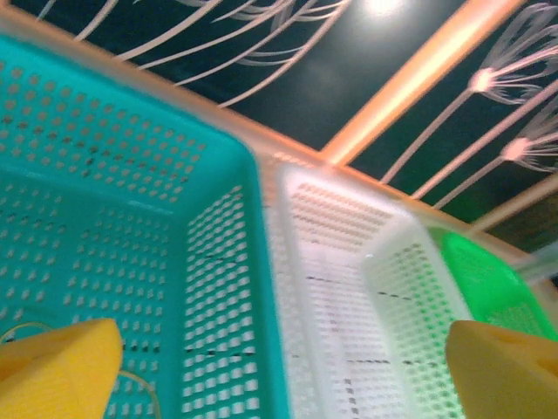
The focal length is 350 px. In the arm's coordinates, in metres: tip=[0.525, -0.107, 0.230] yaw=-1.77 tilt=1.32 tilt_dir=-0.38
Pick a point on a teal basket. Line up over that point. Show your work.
Teal basket: at (97, 219)
Going straight down, the gripper lands: below the picture
Error right in the picture ≈ -0.059 m
Error up in the picture ≈ 0.174 m
Picture right, in the arm's axes = (cos(yaw), sin(yaw)) = (cos(-1.77), sin(-1.77)) = (-0.198, -0.980)
Picture up, in the arm's axes = (-sin(yaw), cos(yaw)) = (0.980, -0.198)
Move = error right × picture right + error up × picture up = -0.059 × (-0.198, -0.980) + 0.174 × (0.980, -0.198) = (0.182, 0.023) m
Goal = tip + move = (0.525, -0.107) + (0.182, 0.023) = (0.707, -0.084) m
Distance to move = √(0.182² + 0.023²) = 0.183 m
Already lined up (within 0.02 m)? 0.183 ≥ 0.02, so no
